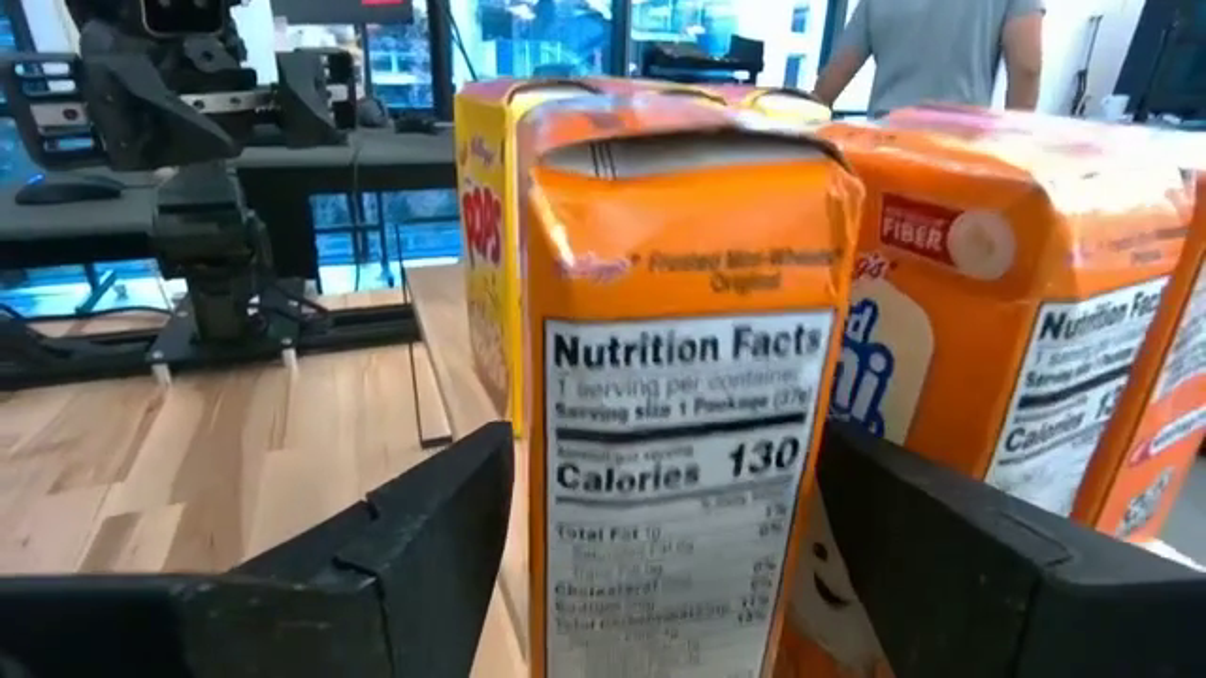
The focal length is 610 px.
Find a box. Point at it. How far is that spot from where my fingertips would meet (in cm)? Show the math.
Where the fingertips would meet: at (673, 443), depth ≈ 10.9 cm
Box: at (692, 209), depth ≈ 6.8 cm
Forward = object depth − fingertip depth = 6.8 − 10.9 = -4.1 cm
Right of the fingertips ≈ -0.2 cm
Down from the fingertips ≈ -3.3 cm
Straight-line distance = √(forward² + right² + down²) = √((-4.1)² + (-0.2)² + (-3.3)²) = 5.3 cm
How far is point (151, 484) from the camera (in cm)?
42.7
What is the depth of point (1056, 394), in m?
0.085
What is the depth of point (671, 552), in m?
0.085
